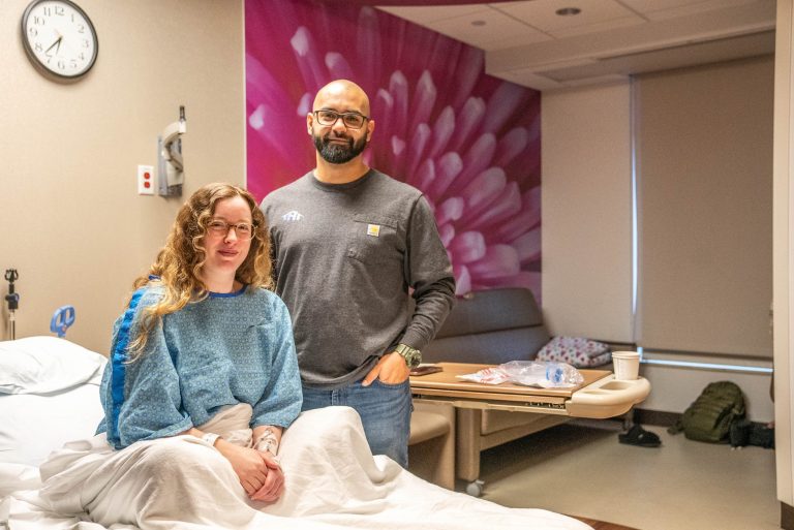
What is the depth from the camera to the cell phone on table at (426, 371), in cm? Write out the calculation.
Edge pixels: (410, 371), (442, 369)
Actual size parallel to the image plane ≈ 14.3 cm
Size in the image = √((442 − 410)² + (371 − 369)²) = 32 px
Focal length ≈ 750 px
Distance from the camera = focal length × actual size / size in the image = 750 × 14.3 / 32 = 335.2 cm
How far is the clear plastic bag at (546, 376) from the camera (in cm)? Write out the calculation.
Edge pixels: (505, 374), (581, 374)
Actual size parallel to the image plane ≈ 28.2 cm
Size in the image = 581 − 505 = 76 px
Distance from the camera = focal length × actual size / size in the image = 750 × 28.2 / 76 = 278.3 cm
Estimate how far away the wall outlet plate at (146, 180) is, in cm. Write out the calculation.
Edge pixels: (145, 165), (146, 195)
Actual size parallel to the image plane ≈ 12.9 cm
Size in the image = √((146 − 145)² + (195 − 165)²) = 30 px
Distance from the camera = focal length × actual size / size in the image = 750 × 12.9 / 30 = 322.5 cm
